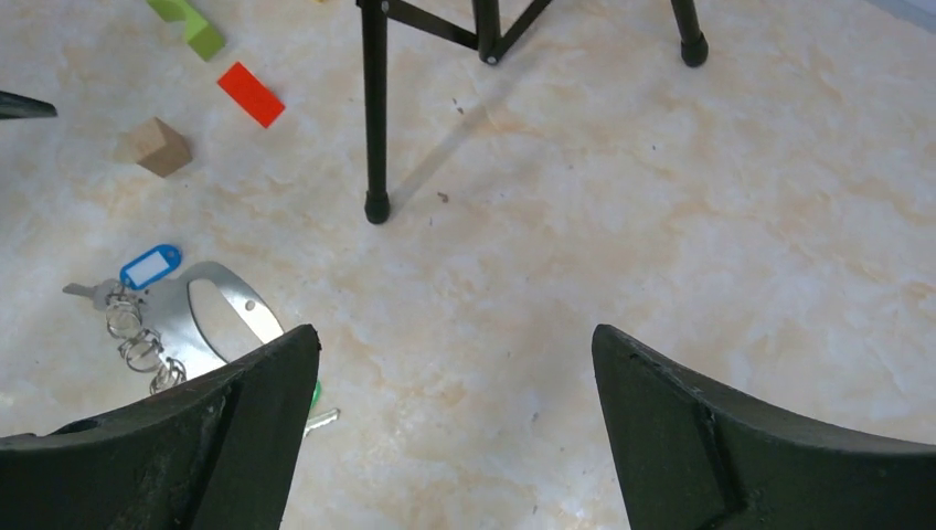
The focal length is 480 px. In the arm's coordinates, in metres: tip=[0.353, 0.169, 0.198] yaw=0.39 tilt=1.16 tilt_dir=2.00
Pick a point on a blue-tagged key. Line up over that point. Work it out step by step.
Blue-tagged key: pixel (150, 266)
Where the gripper would land: (488, 375)
Gap right in the image ≈ -0.266 m
Gap up in the image ≈ 0.086 m
Image right, in the arm's axes = (cos(yaw), sin(yaw)) = (cos(0.39), sin(0.39)) = (0.925, 0.380)
Image up, in the arm's axes = (-sin(yaw), cos(yaw)) = (-0.380, 0.925)
Move = gap right × image right + gap up × image up = -0.266 × (0.925, 0.380) + 0.086 × (-0.380, 0.925) = (-0.279, -0.022) m
New position = tip + move = (0.353, 0.169) + (-0.279, -0.022) = (0.074, 0.147) m
Distance to move = √((-0.279)² + (-0.022)²) = 0.280 m
Lined up before moving (within 0.02 m)? 0.280 ≥ 0.02, so no
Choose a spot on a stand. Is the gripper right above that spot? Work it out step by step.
Stand: pixel (376, 110)
Where the gripper would land: (488, 375)
Gap right in the image ≈ -0.058 m
Gap up in the image ≈ 0.145 m
Image right, in the arm's axes = (cos(yaw), sin(yaw)) = (cos(0.39), sin(0.39)) = (0.925, 0.380)
Image up, in the arm's axes = (-sin(yaw), cos(yaw)) = (-0.380, 0.925)
Move = gap right × image right + gap up × image up = -0.058 × (0.925, 0.380) + 0.145 × (-0.380, 0.925) = (-0.109, 0.112) m
New position = tip + move = (0.353, 0.169) + (-0.109, 0.112) = (0.244, 0.281) m
Distance to move = √((-0.109)² + 0.112²) = 0.156 m
Lined up (within 0.02 m)? 0.156 ≥ 0.02, so no
